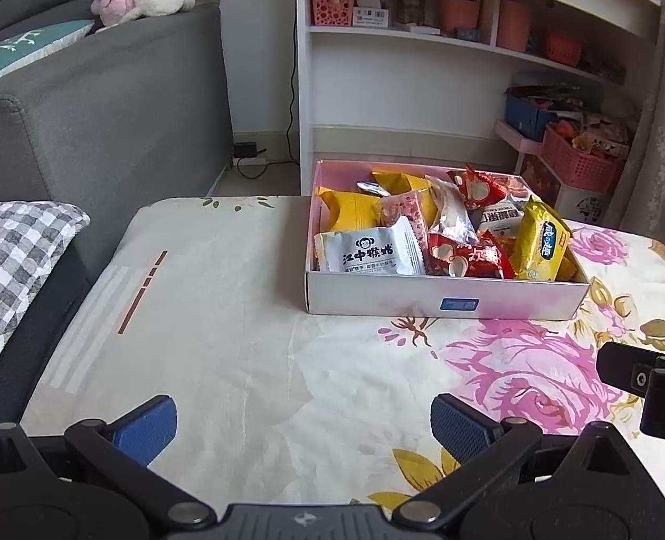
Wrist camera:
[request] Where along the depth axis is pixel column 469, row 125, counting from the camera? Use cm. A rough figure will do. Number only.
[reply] 120
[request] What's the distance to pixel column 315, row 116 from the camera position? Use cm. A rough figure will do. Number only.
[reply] 120
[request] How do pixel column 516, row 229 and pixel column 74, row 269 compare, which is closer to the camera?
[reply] pixel column 516, row 229
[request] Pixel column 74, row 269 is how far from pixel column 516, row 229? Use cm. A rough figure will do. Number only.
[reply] 49
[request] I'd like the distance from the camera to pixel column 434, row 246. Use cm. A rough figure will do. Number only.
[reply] 32
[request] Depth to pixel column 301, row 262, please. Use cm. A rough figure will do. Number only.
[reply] 37
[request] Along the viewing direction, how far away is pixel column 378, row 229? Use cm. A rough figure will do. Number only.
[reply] 31
